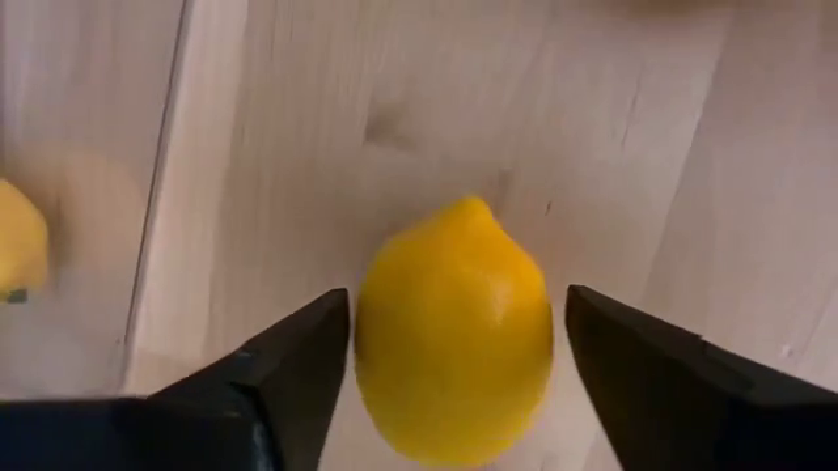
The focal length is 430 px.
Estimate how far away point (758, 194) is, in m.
0.121
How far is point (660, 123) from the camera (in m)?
0.123
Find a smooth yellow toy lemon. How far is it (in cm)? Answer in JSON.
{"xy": [21, 220], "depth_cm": 14.4}
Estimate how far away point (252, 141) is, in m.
0.149
